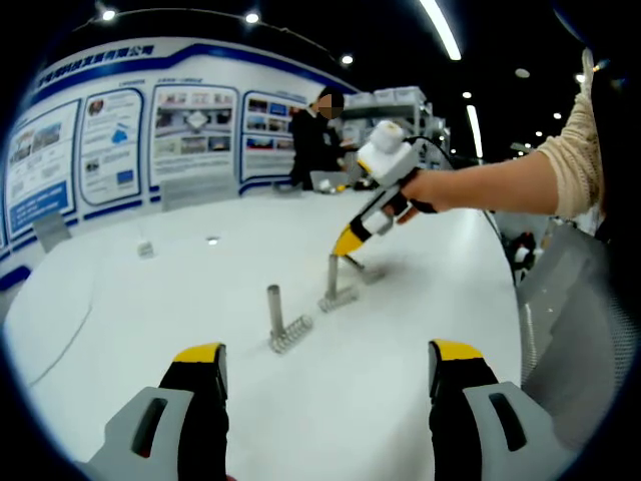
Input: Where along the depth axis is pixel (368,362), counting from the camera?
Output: 169 mm
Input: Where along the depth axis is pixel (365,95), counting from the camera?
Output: 2142 mm
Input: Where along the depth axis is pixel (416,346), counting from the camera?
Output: 184 mm
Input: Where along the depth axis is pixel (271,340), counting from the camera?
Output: 188 mm
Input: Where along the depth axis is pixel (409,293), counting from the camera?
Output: 280 mm
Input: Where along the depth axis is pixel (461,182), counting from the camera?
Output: 215 mm
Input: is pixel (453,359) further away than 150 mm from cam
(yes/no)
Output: No
